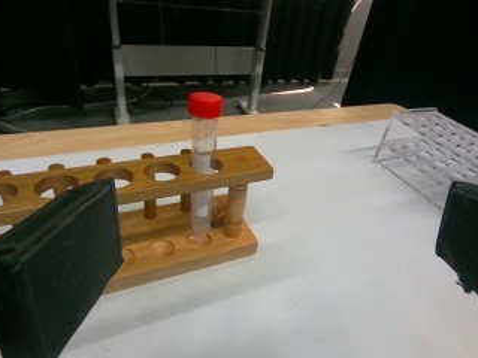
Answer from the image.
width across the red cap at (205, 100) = 2 cm
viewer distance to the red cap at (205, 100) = 19 cm
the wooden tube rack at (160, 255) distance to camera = 24 cm
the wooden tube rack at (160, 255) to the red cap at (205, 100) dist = 12 cm
